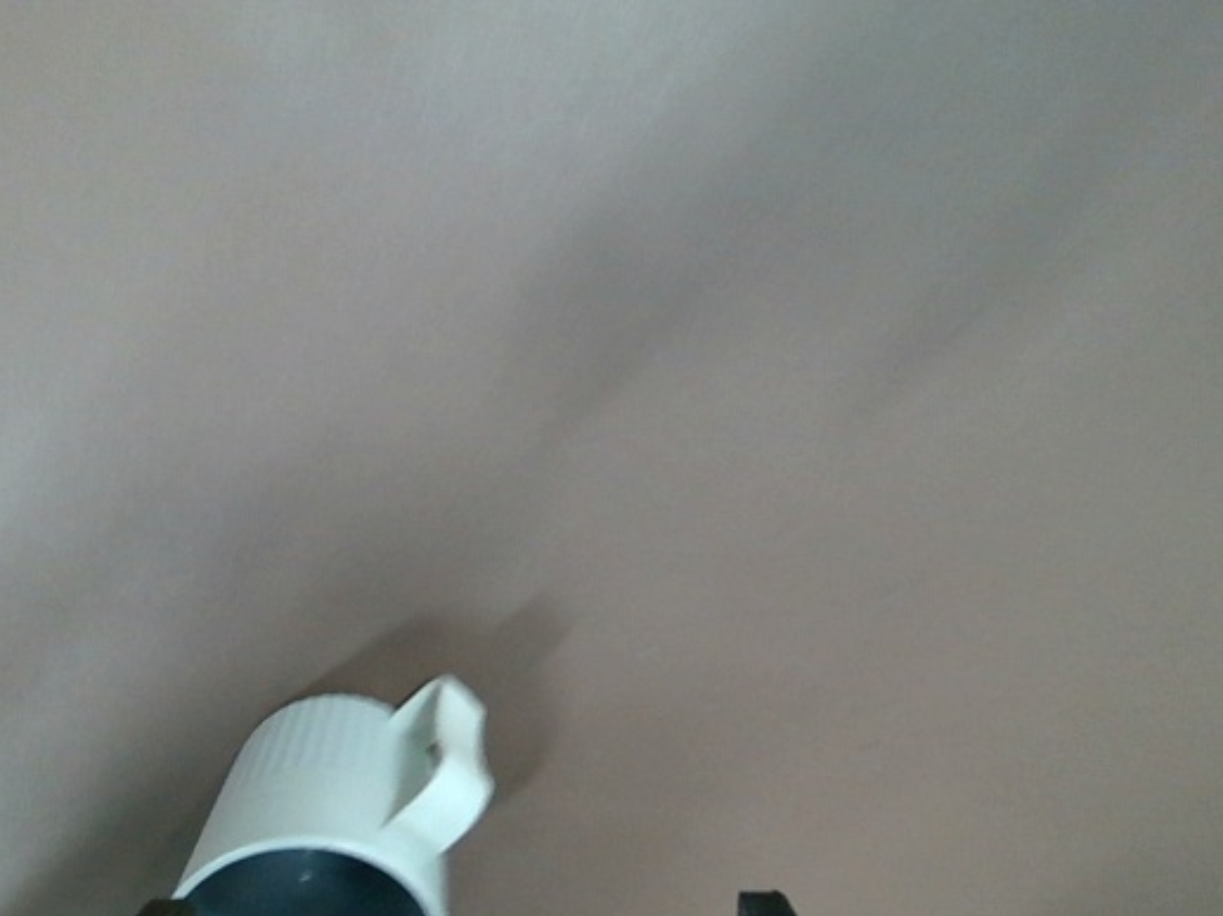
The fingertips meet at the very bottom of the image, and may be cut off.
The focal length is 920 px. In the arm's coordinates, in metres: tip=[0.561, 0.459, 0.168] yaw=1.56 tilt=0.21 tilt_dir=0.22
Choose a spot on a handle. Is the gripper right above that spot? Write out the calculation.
Handle: at (443, 756)
Going straight down, the gripper lands at: (471, 587)
Gap right in the picture ≈ -0.009 m
Gap up in the picture ≈ -0.025 m
Picture right, in the arm's axes = (cos(yaw), sin(yaw)) = (cos(1.56), sin(1.56)) = (0.011, 1.000)
Picture up, in the arm's axes = (-sin(yaw), cos(yaw)) = (-1.000, 0.011)
Move = gap right · picture right + gap up · picture up = -0.009 · (0.011, 1.000) + (-0.025) · (-1.000, 0.011) = (0.025, -0.009) m
Goal = tip + move = (0.561, 0.459) + (0.025, -0.009) = (0.586, 0.450) m
Length of the move = √(0.025² + (-0.009)²) = 0.027 m
Lined up (within 0.02 m)? 0.027 ≥ 0.02, so no
